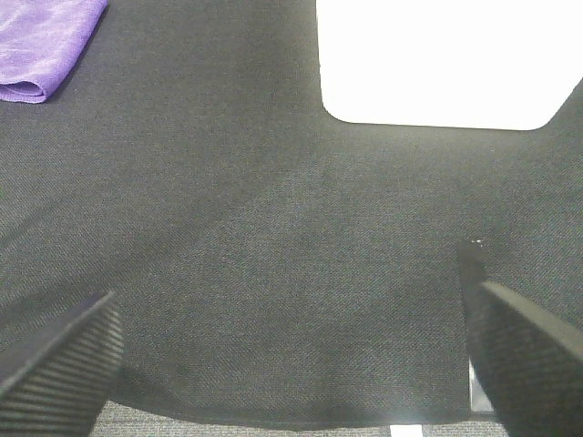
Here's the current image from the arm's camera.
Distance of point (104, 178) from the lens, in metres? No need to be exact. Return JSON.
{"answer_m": 0.41}
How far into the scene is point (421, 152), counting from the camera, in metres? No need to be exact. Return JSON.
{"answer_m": 0.42}
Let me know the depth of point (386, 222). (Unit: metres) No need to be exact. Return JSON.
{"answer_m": 0.38}
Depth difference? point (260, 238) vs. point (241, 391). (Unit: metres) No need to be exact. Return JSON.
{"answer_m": 0.06}
